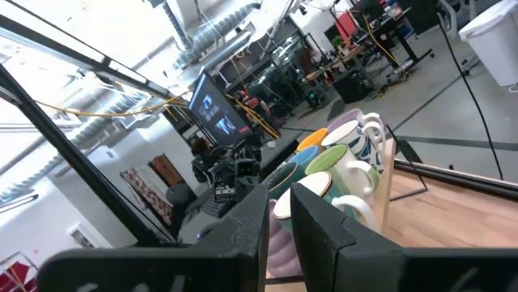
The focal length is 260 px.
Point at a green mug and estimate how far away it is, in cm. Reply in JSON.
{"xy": [354, 174], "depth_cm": 41.0}
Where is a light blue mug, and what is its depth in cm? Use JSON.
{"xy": [308, 151], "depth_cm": 60.5}
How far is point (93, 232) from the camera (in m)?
4.12
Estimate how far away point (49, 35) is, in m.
1.60
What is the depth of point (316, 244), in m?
0.07
